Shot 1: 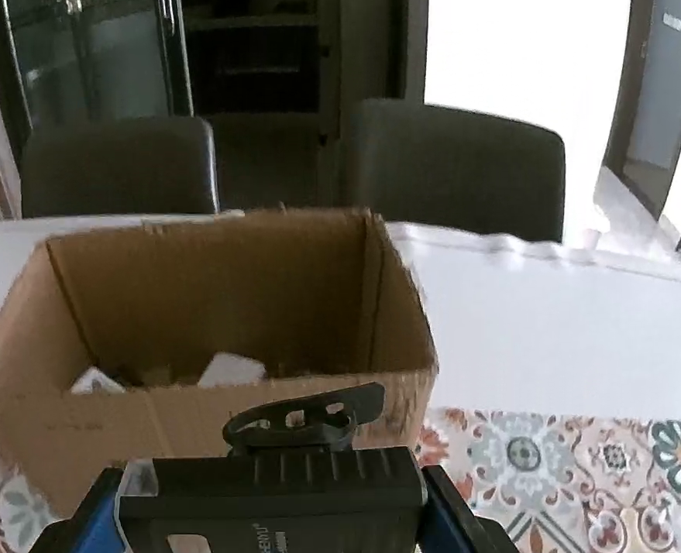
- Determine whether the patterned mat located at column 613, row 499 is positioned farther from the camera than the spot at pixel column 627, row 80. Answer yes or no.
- no
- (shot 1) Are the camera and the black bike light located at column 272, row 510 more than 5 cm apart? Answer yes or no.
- yes
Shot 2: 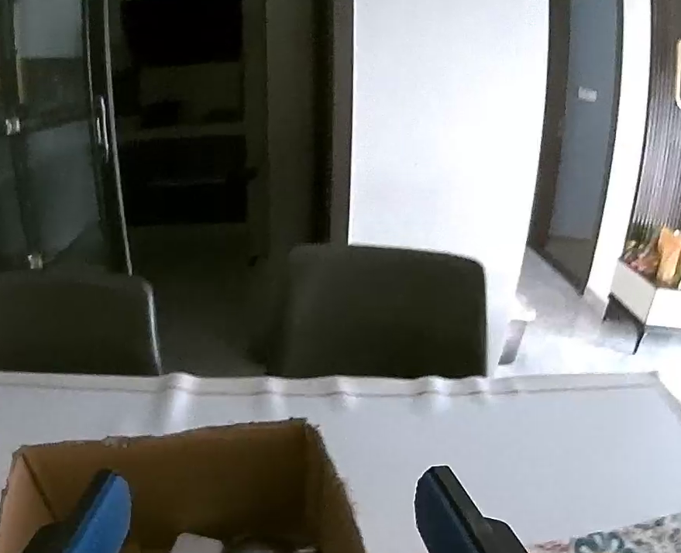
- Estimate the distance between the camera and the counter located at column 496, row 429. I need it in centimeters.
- It's 57 cm away.
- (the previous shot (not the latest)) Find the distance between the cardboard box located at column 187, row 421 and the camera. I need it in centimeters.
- Its depth is about 20 cm.
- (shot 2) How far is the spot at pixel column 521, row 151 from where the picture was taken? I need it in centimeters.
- About 141 cm from the camera.
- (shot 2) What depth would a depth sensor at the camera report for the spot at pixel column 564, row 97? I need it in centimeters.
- That's 327 cm.
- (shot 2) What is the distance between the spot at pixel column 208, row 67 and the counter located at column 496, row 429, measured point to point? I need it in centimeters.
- Looks like 278 cm.
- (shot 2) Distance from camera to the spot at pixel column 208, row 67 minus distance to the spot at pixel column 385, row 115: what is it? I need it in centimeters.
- It's 137 cm farther away.
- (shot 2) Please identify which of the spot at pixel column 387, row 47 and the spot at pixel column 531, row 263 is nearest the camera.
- The spot at pixel column 387, row 47, I think.
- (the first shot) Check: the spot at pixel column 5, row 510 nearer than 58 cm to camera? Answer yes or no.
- yes
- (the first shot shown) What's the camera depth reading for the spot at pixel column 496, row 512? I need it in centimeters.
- 30 cm, roughly.
